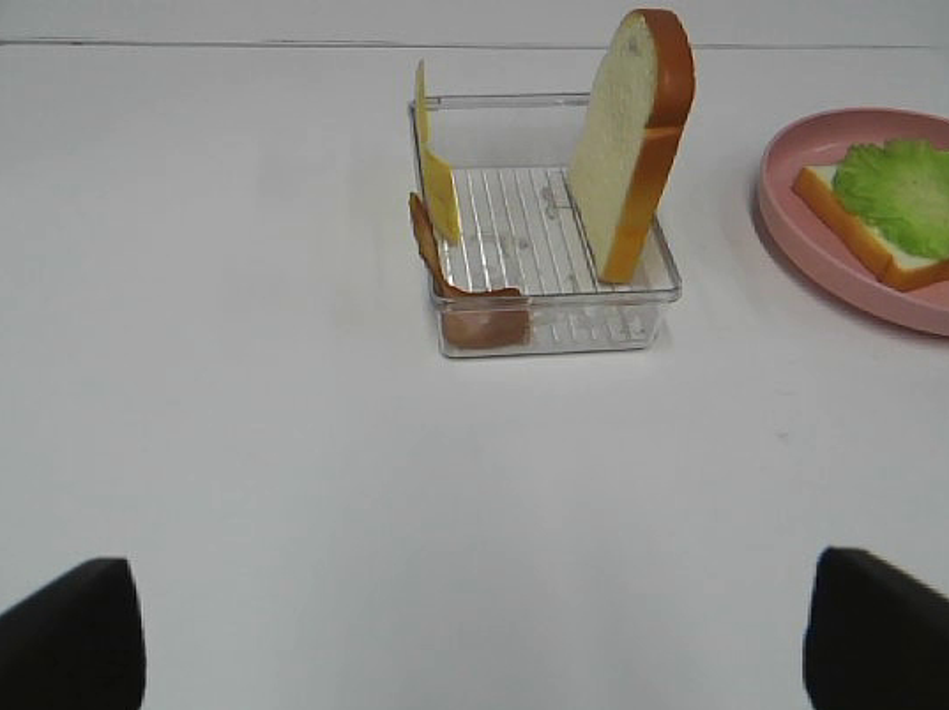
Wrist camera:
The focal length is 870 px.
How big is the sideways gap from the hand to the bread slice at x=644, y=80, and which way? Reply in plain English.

Compared with the fingertips, the bread slice at x=644, y=80 sits off to the side by 0.09 metres right.

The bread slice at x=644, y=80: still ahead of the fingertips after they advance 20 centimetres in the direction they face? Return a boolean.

True

